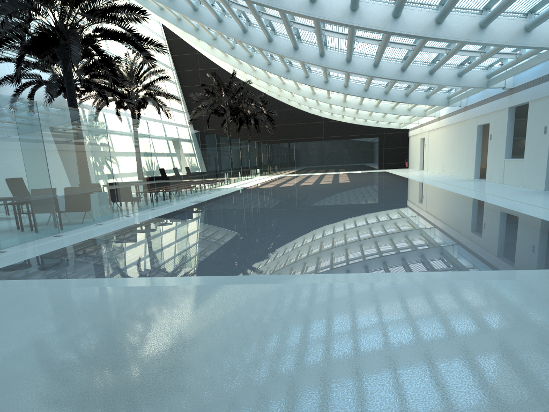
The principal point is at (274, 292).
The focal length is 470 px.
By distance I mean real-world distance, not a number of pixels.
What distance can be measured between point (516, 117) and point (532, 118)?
3859mm

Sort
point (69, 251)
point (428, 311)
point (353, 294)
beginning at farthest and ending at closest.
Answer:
1. point (69, 251)
2. point (353, 294)
3. point (428, 311)

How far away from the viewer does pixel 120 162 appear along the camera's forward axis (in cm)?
1284

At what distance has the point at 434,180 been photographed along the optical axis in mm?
21405

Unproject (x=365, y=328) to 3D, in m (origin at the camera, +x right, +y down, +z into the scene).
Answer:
(0.70, 0.27, 3.56)

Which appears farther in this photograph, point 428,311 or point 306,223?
point 306,223

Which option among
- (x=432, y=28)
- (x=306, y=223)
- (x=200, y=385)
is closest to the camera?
(x=200, y=385)

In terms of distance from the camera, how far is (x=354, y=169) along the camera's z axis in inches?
1568

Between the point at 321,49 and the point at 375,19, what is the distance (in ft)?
16.7

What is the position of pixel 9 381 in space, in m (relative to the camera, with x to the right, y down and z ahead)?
(-1.68, 0.56, 2.97)

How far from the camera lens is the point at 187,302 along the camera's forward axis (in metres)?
4.48

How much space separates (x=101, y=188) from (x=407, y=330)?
33.7 feet

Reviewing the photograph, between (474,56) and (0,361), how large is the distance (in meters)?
14.5

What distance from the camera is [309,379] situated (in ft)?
9.13

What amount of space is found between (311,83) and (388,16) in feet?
40.7

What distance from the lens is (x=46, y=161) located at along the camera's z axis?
31.4 ft

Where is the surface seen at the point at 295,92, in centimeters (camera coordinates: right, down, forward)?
(128, -1211, 2817)

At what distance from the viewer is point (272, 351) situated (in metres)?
3.21

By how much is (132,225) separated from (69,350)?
825 cm

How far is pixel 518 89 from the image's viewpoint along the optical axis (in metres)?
15.5

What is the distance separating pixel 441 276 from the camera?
16.5ft

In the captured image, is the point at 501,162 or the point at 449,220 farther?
the point at 501,162

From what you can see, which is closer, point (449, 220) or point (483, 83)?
point (449, 220)
